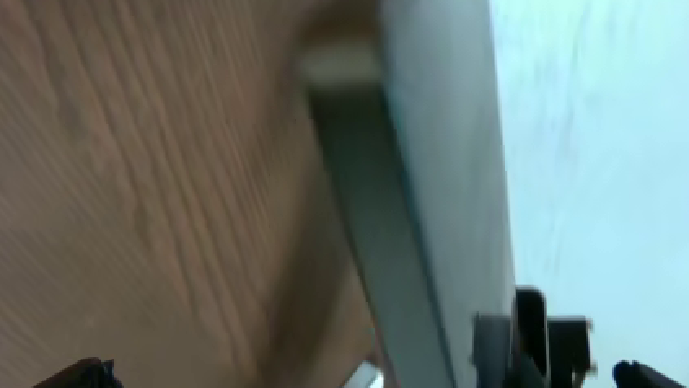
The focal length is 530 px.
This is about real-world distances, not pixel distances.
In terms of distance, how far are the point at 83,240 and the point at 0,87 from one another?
99mm

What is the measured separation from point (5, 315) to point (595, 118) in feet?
1.60

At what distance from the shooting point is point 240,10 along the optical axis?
34.3cm

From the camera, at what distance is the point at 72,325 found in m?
0.34

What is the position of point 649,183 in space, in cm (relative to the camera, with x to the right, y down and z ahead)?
(30.1, -1.0, 50.2)

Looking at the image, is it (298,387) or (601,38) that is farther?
(298,387)

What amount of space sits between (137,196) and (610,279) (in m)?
0.56

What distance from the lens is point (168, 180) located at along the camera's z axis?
13.80 inches

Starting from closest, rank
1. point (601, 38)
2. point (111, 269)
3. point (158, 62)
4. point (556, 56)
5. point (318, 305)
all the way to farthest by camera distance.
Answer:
point (158, 62) < point (111, 269) < point (601, 38) < point (556, 56) < point (318, 305)

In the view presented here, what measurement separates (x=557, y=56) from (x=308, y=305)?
339 millimetres

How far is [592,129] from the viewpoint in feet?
1.65

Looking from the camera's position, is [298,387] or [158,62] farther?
[298,387]

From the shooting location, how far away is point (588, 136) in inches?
20.08

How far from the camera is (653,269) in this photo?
57.9 cm

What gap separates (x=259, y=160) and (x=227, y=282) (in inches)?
4.10

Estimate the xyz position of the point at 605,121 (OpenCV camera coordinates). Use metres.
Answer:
(0.247, -0.069, 0.487)

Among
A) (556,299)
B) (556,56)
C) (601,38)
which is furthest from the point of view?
(556,299)

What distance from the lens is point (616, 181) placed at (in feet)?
1.73

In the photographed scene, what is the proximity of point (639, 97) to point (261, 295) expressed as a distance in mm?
376

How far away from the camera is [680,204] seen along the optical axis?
0.50 m

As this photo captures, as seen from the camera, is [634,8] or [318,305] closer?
[634,8]

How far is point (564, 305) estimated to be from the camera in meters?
0.73

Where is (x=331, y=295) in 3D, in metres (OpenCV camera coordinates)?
(-0.013, 0.109, 0.567)
